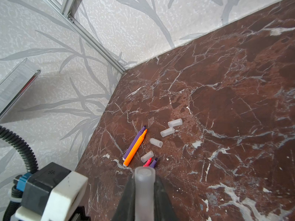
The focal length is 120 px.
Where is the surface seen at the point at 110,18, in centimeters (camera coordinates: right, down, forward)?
(-16.8, -39.4, 56.5)

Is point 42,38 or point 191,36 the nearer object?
point 191,36

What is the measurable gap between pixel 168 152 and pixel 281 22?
1.248 feet

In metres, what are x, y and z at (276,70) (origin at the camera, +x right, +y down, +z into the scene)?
(0.250, -0.072, 0.252)

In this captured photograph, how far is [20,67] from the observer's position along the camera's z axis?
16.88 inches

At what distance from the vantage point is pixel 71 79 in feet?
2.107

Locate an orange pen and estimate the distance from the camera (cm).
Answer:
(136,148), 38.1 cm

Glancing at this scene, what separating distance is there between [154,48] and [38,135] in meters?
0.666

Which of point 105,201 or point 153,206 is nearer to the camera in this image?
point 153,206

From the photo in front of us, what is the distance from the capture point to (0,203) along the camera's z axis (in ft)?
1.510

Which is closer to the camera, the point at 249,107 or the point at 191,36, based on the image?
the point at 249,107

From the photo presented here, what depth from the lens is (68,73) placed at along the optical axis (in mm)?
630

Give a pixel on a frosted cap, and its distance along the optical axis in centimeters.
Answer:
[144,199], 7.0 centimeters

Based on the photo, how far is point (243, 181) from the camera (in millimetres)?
204

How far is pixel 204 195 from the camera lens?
22.7cm

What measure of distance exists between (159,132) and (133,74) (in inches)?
16.59

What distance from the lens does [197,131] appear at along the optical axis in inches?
11.55

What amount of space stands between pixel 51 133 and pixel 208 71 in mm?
700

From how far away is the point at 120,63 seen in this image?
810mm
